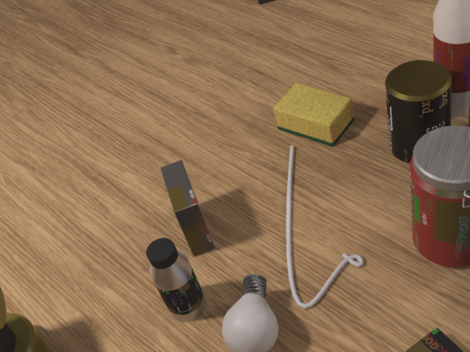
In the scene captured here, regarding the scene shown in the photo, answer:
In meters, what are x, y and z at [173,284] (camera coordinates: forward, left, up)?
(0.657, 0.063, -0.111)

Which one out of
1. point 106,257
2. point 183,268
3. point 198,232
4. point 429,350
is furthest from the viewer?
point 106,257

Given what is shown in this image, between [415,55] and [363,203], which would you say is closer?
[363,203]

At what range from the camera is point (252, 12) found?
1.12 metres

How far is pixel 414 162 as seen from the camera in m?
0.62

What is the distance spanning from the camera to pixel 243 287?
26.75 inches

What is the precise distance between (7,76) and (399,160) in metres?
0.72

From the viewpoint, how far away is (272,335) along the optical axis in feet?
2.08

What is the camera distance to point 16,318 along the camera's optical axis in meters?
0.72

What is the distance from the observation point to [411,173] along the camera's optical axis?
24.83 inches

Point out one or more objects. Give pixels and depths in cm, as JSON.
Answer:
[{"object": "box", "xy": [187, 208], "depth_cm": 71.3}]

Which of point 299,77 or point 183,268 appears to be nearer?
point 183,268

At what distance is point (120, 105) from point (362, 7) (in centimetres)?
42.6

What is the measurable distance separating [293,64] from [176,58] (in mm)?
206

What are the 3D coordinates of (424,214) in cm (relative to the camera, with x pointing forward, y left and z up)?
(64.0, -18.9, -3.9)

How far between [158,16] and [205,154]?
1.324 ft

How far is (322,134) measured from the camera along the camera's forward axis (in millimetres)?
839

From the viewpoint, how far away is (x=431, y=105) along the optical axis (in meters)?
0.72
